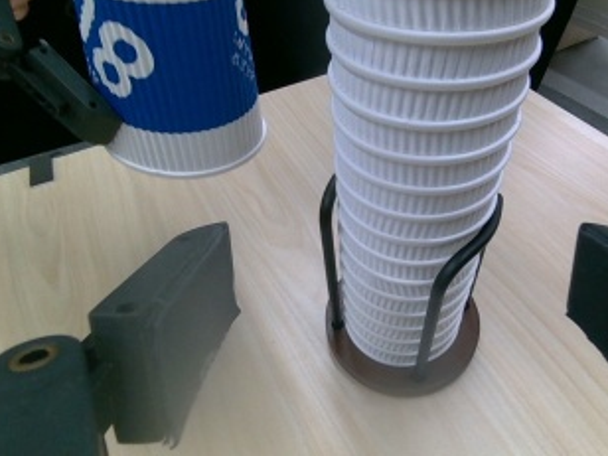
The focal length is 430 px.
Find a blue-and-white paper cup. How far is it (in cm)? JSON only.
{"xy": [164, 28], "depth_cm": 15.4}
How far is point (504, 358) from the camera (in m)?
0.29
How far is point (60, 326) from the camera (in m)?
0.31
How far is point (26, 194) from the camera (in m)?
0.41
